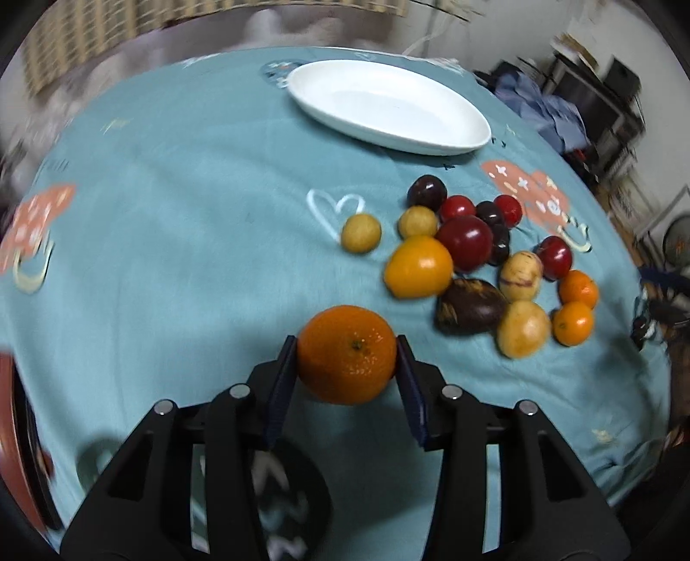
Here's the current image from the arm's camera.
Input: With +z pointing forward from the camera, does the lone yellow fruit @ (x=361, y=233) have the greater z coordinate compared with the orange mandarin @ (x=347, y=353)?
Output: yes
Input: If the photo is rotated 90 degrees clockwise, which ends up farther left: the orange mandarin @ (x=347, y=353) or the lone yellow fruit @ (x=361, y=233)?
Output: the orange mandarin
